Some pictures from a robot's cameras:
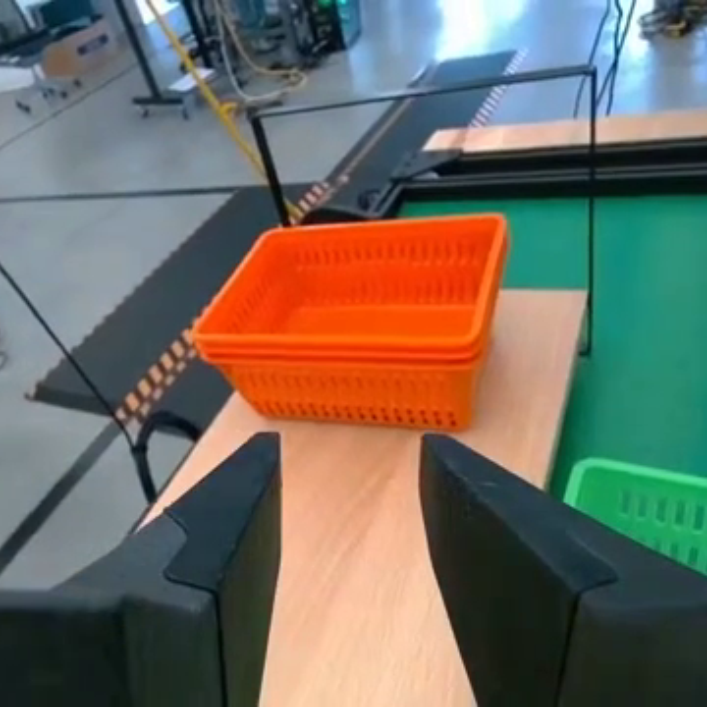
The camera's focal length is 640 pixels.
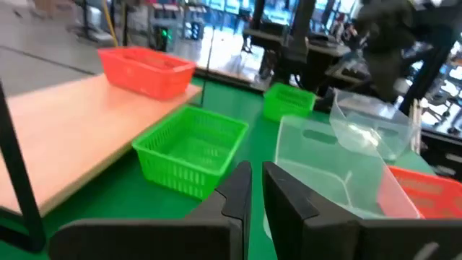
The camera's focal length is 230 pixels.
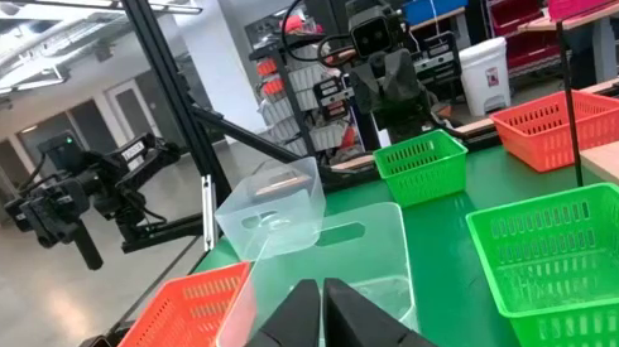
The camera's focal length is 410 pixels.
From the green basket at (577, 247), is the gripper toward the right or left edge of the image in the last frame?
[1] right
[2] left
2
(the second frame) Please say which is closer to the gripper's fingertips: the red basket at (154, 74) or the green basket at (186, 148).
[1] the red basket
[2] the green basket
2
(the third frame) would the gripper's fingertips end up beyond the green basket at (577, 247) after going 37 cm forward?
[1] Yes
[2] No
1
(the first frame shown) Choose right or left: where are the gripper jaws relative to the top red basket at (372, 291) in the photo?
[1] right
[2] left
2
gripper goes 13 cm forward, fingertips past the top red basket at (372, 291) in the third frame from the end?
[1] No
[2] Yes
1
